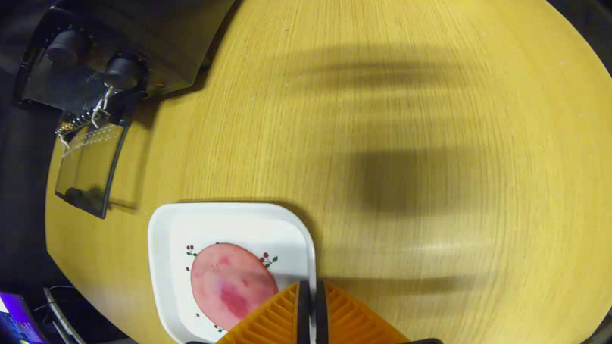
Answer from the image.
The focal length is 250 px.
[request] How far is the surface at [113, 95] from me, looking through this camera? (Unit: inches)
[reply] From where the picture was taken, the surface at [113, 95] is about 7.4 inches away.
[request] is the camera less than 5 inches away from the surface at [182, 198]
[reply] no
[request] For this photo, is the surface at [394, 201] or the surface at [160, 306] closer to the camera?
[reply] In this photo, of the surface at [394, 201] and the surface at [160, 306], the one closer to the camera is the surface at [394, 201].
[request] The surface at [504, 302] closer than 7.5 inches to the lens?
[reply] yes
